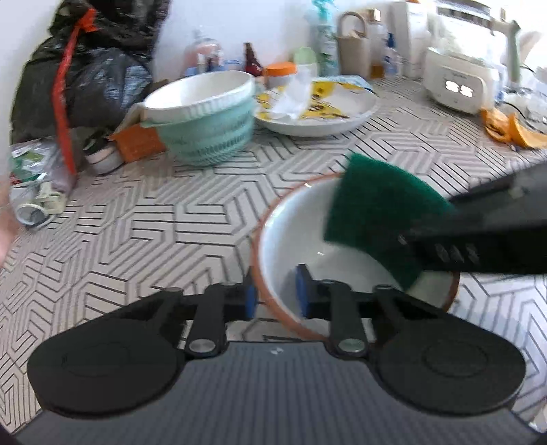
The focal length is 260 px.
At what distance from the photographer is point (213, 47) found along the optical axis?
410 millimetres

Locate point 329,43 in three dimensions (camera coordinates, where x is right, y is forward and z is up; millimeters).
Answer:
(117, 472, 373)

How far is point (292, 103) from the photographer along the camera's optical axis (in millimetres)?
380

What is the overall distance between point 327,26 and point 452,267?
1.848ft

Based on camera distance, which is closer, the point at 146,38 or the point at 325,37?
the point at 146,38

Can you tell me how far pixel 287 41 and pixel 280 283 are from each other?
21.45 inches

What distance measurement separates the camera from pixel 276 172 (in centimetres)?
29.7

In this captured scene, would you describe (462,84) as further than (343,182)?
Yes

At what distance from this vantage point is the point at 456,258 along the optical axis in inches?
3.22

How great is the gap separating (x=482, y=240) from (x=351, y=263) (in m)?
0.11

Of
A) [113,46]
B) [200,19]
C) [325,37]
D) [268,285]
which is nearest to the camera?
[268,285]

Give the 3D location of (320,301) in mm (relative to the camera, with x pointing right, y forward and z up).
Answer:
(17, 95, -35)

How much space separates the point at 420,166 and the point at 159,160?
0.37 m

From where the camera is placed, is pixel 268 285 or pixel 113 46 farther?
pixel 113 46

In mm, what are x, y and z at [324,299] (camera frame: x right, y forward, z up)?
(19, 96, -35)

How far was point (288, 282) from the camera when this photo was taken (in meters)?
0.15

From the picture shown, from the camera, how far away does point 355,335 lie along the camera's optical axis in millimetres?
63

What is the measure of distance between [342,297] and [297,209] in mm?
79

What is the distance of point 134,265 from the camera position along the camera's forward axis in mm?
221

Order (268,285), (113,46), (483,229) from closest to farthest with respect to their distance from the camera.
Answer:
(483,229)
(268,285)
(113,46)

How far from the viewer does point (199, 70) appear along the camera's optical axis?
1.180 feet

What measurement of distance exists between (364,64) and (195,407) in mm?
641

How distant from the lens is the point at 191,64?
1.407ft
